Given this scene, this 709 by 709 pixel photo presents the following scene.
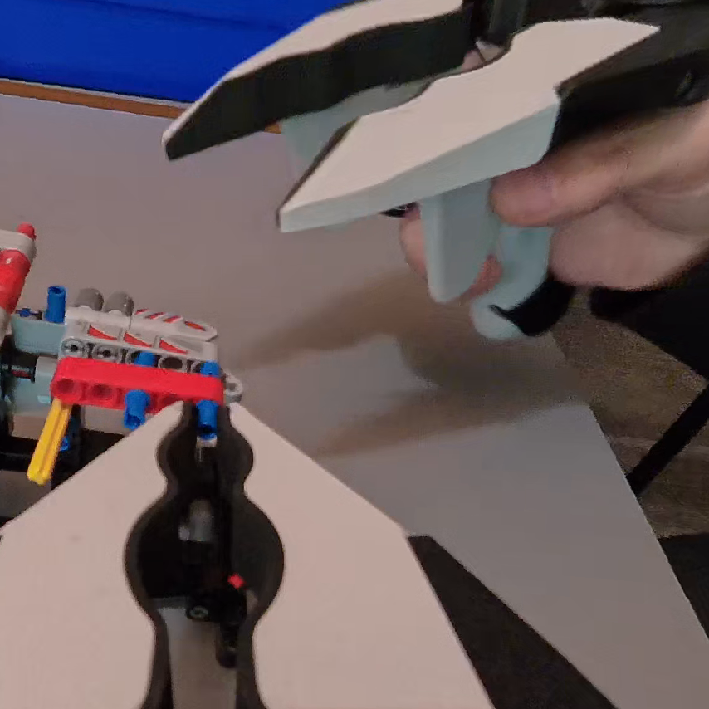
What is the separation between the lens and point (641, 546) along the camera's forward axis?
258mm

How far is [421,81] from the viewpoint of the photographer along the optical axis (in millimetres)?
224

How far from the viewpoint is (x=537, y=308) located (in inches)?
10.83

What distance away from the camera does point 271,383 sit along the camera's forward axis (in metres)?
0.274

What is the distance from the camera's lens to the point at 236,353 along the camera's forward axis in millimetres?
283

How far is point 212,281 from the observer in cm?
32.1

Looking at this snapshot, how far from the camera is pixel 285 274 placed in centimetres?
34.2

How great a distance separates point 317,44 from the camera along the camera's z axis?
0.659ft
